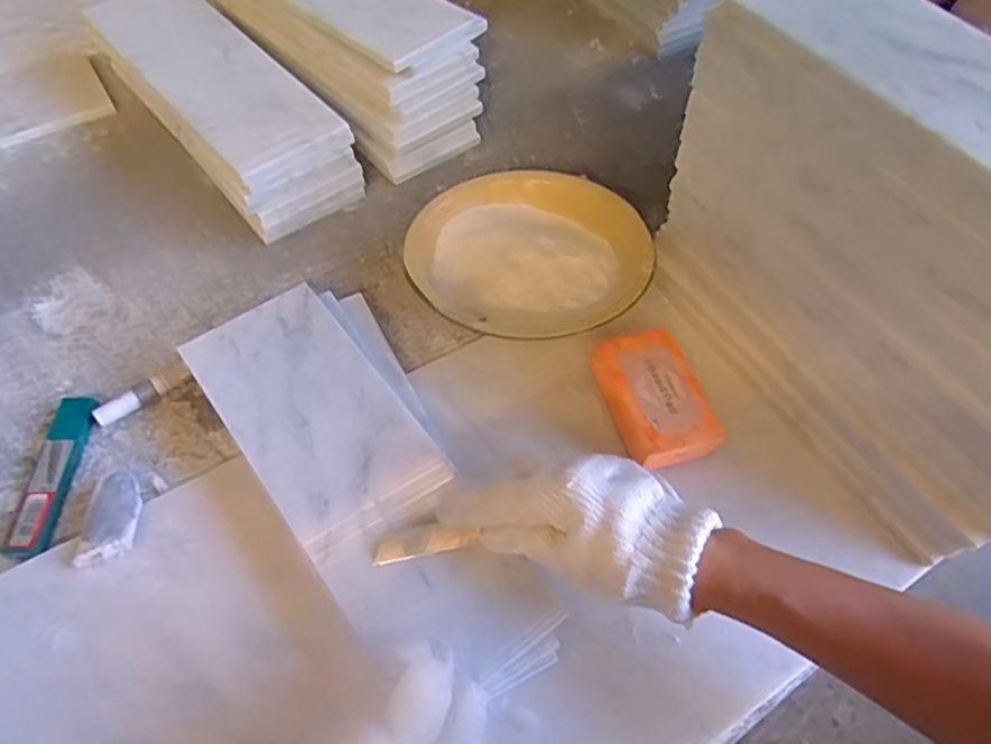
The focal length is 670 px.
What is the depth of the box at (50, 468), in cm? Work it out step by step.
Edges: (80, 396), (21, 559)
Physical span: about 11.7 cm
Span in the image = sqrt((80 - 21)^2 + (559 - 396)^2) = 173 px
Distance from the camera = focal length * physical span / span in the image = 670 * 11.7 / 173 = 45.3 cm
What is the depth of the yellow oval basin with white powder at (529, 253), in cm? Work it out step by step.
Edges: (403, 253), (656, 253)
Physical span: about 20.2 cm
Span in the image = 656 - 403 = 253 px
Distance from the camera = focal length * physical span / span in the image = 670 * 20.2 / 253 = 53.5 cm
